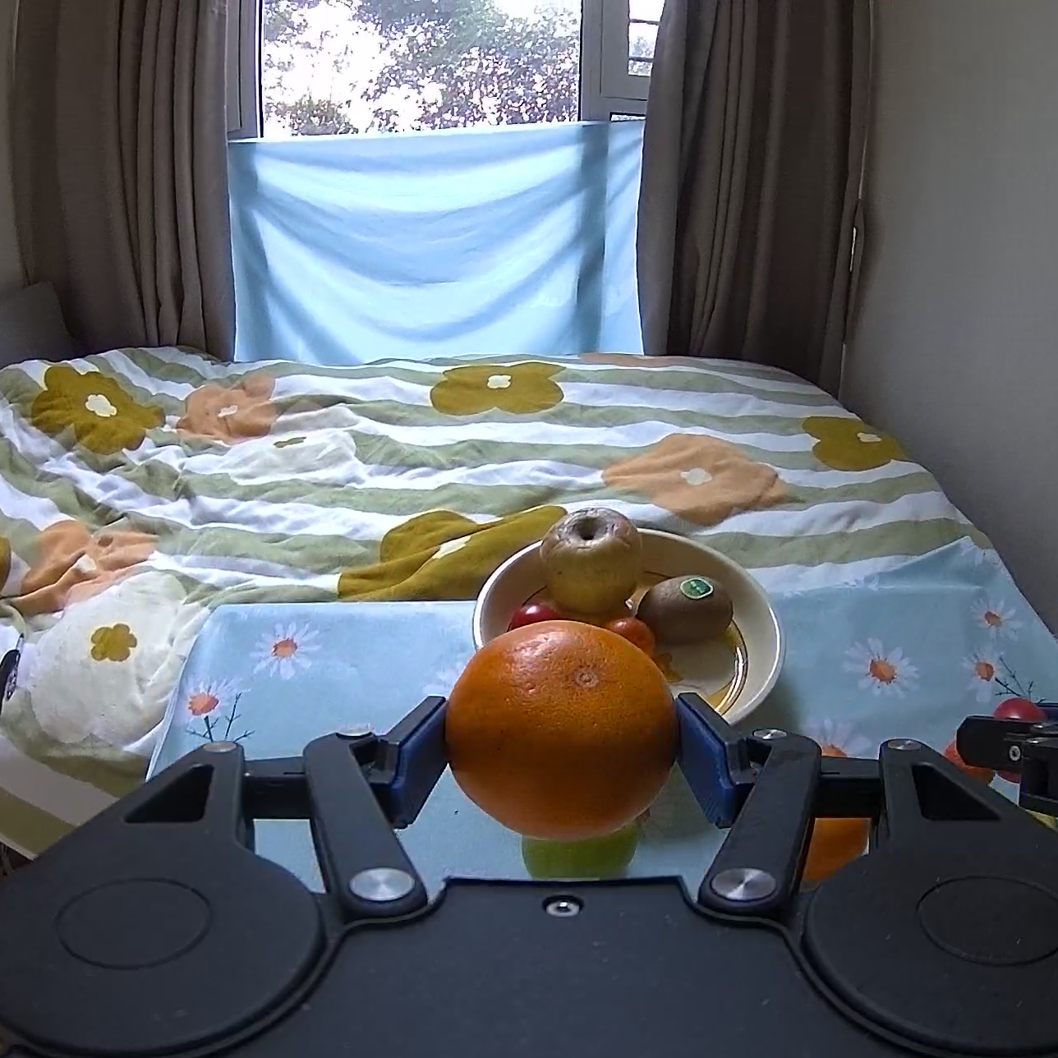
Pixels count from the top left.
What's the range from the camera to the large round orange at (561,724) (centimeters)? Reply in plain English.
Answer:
The picture puts the large round orange at (561,724) at a depth of 12 cm.
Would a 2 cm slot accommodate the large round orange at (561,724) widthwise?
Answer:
No
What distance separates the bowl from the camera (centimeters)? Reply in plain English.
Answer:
Relative to the camera, the bowl sits at a depth of 39 cm.
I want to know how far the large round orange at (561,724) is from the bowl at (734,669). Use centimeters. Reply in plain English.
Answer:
Measured in 3D, the distance from the large round orange at (561,724) to the bowl at (734,669) is 29 cm.
